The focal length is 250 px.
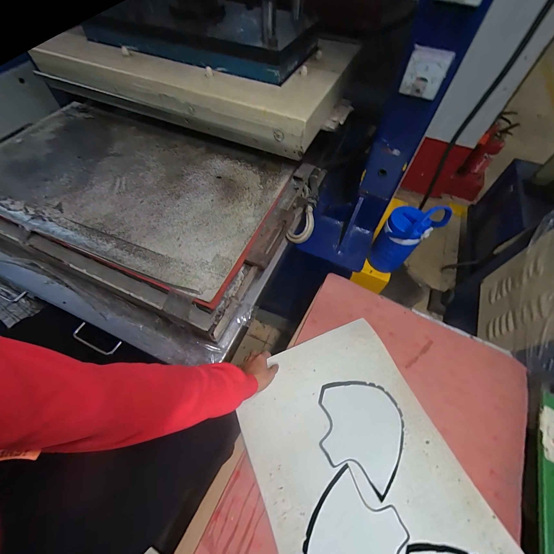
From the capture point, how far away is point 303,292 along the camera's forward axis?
109.6 cm

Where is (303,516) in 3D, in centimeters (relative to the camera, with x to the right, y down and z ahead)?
(5.1, 46.3, 48.8)

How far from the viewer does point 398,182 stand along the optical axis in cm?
62.7

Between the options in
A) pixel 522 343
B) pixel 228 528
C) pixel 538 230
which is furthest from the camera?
pixel 538 230

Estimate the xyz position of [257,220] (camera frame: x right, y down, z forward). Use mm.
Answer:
(-41, -119, 535)

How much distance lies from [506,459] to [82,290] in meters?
0.99

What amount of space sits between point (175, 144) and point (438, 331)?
0.87 metres

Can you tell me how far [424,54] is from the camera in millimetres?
426

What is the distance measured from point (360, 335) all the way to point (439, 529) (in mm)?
388

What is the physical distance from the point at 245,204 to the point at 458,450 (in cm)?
73.2

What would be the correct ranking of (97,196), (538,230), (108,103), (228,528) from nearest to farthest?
(228,528) → (97,196) → (108,103) → (538,230)

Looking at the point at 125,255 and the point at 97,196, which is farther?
the point at 97,196

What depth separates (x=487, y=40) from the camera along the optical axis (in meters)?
1.22

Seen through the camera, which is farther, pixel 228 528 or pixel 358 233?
pixel 358 233

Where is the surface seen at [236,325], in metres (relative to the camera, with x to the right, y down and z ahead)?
(-0.081, 0.098, 0.509)

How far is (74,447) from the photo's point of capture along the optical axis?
265mm

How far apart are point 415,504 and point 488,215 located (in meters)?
1.58

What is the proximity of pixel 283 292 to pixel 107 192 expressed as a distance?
73.0 centimetres

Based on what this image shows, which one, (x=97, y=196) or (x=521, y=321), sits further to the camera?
(x=521, y=321)

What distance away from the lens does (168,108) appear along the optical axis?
587mm

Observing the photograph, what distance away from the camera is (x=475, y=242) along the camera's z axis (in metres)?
1.52

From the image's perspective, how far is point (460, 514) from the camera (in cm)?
49.4

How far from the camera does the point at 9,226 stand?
0.54m
